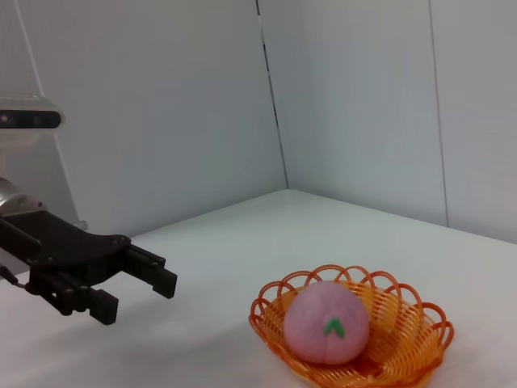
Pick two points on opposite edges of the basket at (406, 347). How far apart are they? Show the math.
Physical span ≈ 15.5 cm
Opposite edges: (252, 326), (452, 326)
Apparent span = 452 - 252 = 200 px
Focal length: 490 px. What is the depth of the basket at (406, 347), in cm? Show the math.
Depth = focal length · physical span / apparent span = 490 · 15.5 / 200 = 38.0 cm
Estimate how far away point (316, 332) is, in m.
0.370
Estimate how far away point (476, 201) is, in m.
0.587
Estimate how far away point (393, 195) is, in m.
0.715
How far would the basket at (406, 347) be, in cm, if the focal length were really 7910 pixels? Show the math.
Depth = focal length · physical span / apparent span = 7910 · 15.5 / 200 = 613.0 cm
